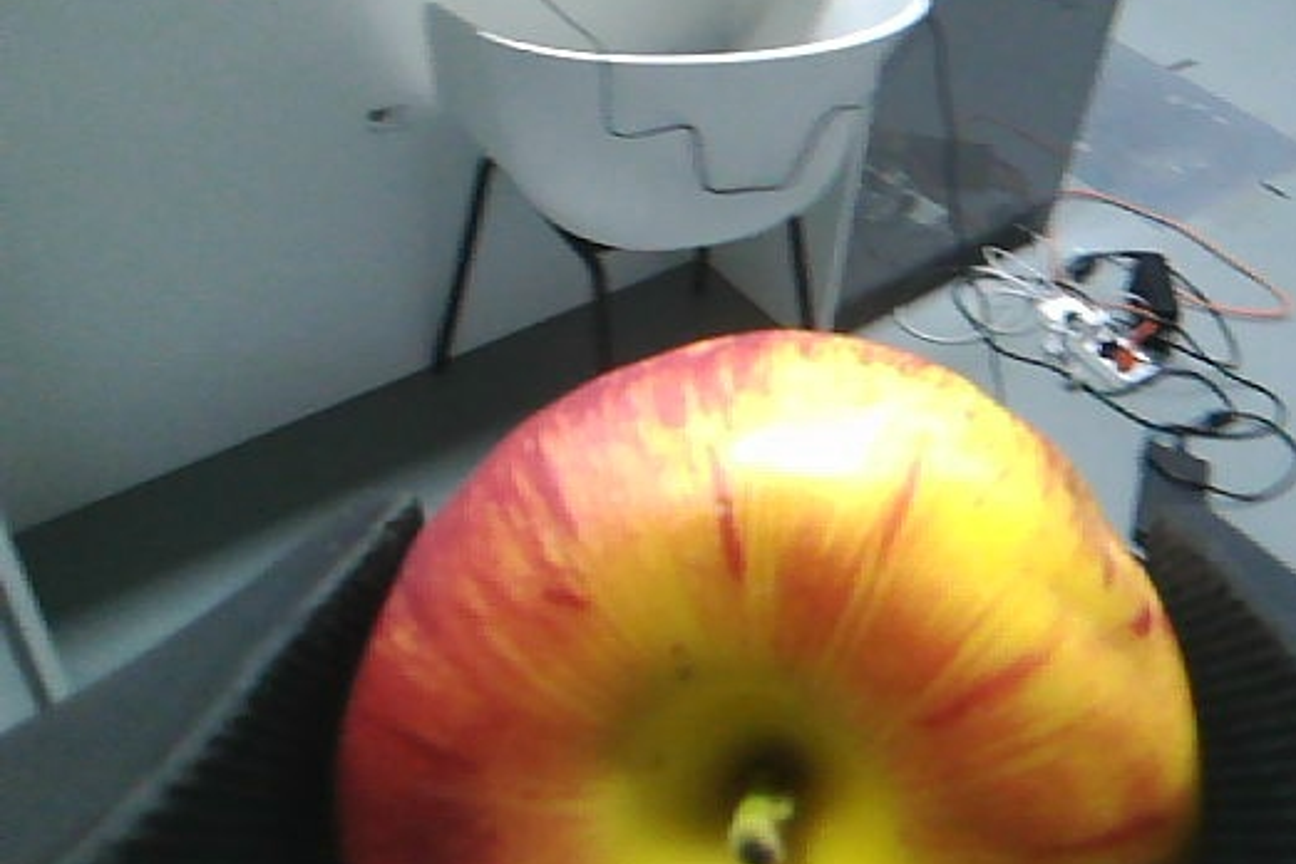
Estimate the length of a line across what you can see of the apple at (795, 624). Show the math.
Real size ≈ 6.4 cm
Edge pixels: (378, 624), (1168, 624)
Size in the image = 1168 - 378 = 790 px
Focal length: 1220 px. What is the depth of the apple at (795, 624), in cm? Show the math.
Depth = focal length · real size / size in the image = 1220 · 6.4 / 790 = 9.9 cm
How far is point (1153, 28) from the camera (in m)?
3.262
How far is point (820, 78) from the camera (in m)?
1.312
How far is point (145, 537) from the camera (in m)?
1.619
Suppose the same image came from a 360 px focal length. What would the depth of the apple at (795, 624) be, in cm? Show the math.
Depth = focal length · real size / size in the image = 360 · 6.4 / 790 = 2.9 cm
